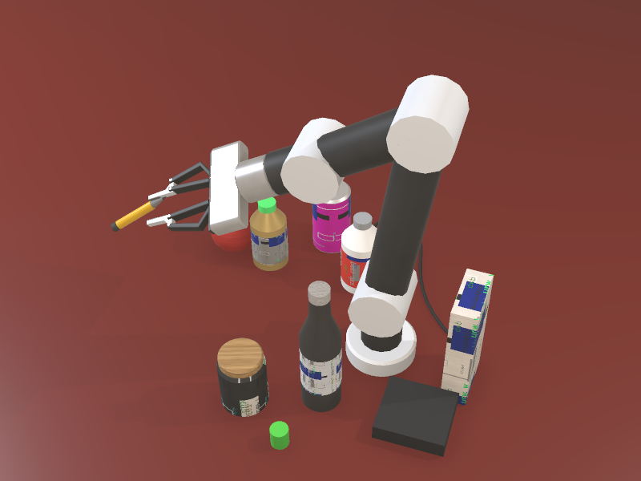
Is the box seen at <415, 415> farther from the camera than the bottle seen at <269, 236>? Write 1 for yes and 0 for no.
0
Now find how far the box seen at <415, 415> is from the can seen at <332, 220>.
Approx. 0.38 m
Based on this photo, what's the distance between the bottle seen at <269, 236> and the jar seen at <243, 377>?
Approx. 0.31 m
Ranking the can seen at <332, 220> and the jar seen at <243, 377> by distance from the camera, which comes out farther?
The can
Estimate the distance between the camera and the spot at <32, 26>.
Approx. 2.16 m
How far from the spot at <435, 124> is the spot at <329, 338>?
Approx. 0.35 m
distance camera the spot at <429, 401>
Approx. 1.29 m
